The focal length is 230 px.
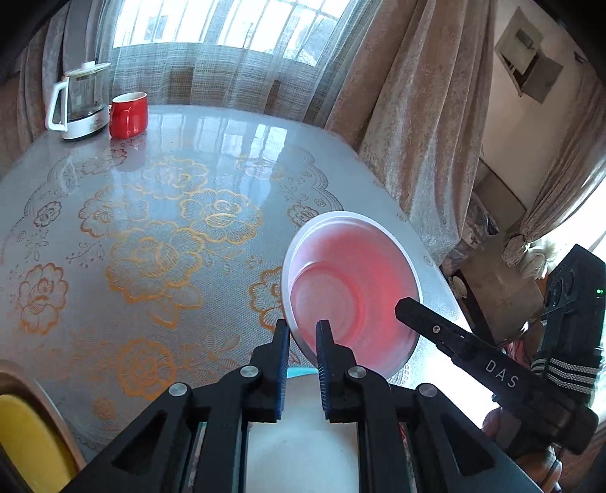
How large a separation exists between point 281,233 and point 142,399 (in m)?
0.26

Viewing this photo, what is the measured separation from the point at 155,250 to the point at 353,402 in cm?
25.1

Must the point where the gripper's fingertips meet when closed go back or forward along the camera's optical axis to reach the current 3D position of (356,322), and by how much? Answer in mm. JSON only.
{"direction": "forward", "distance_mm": 61}

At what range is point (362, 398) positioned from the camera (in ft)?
0.21

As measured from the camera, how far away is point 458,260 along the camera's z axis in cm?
173.1

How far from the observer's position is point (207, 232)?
0.886 ft

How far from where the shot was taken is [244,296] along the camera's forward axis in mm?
239

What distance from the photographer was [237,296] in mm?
236

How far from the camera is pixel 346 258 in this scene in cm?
19.3

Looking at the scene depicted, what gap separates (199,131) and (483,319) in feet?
7.84

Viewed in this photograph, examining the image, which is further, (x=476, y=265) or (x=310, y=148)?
(x=476, y=265)

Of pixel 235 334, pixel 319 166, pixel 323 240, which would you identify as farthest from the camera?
pixel 319 166

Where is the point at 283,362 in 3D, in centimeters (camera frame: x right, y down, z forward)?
(-0.7, 3.9, 8.9)

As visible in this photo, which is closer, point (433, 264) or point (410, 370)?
point (410, 370)

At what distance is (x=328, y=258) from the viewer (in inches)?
7.48

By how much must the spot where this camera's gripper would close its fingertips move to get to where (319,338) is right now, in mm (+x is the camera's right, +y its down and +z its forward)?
(9, 0, -24)

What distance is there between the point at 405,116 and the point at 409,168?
0.22 m

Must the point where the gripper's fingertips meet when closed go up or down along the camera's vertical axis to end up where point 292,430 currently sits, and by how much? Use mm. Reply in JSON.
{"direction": "down", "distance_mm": 96}

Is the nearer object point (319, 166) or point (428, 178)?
point (319, 166)

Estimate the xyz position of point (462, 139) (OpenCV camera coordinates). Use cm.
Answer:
(79.9, -62.0, 81.8)

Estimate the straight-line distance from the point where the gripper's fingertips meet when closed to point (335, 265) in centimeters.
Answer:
7.8

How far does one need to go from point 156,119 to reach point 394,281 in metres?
0.61

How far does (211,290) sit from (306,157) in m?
0.40

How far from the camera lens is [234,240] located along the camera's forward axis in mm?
278

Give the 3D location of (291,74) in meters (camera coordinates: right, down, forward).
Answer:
(-0.041, -0.769, 0.710)

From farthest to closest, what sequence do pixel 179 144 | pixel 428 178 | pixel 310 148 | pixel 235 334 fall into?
pixel 428 178, pixel 310 148, pixel 179 144, pixel 235 334

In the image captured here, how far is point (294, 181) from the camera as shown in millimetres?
409
